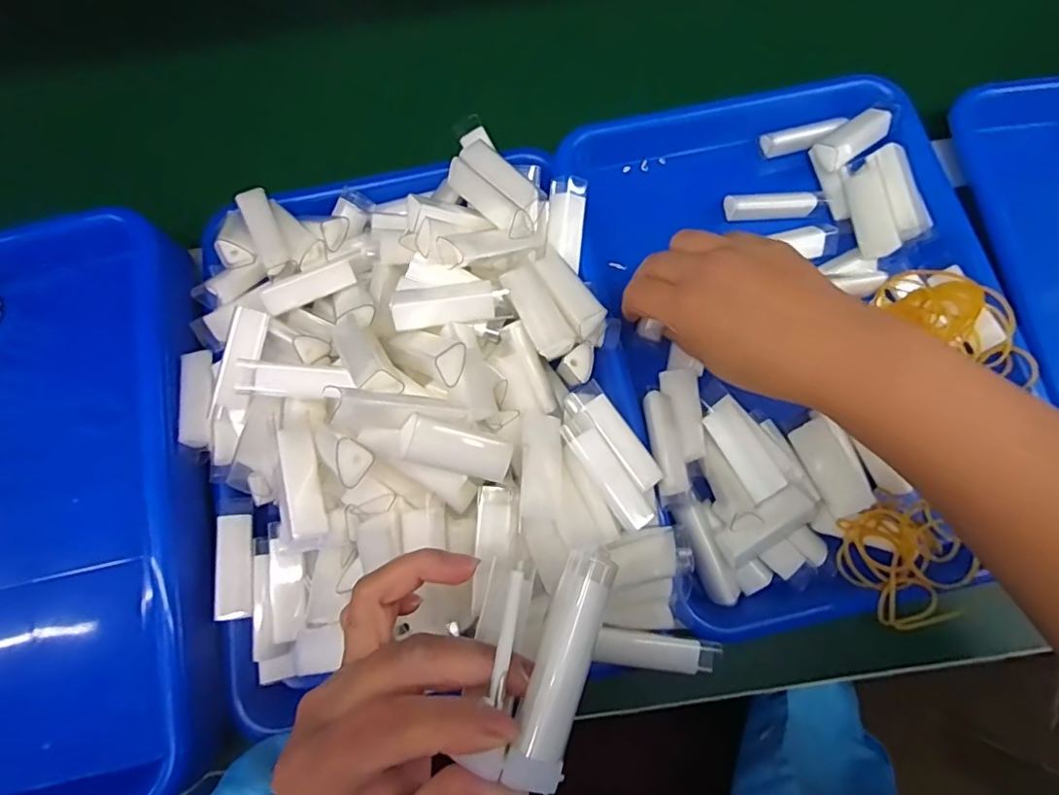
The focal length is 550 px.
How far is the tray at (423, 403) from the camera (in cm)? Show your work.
Opposite edges: (351, 192), (459, 634)
Physical size: about 24.6 cm
Size in pixels = sqrt((459 - 351)^2 + (634 - 192)^2) = 455 px
Depth = focal length * physical size / size in pixels = 550 * 24.6 / 455 = 29.7 cm
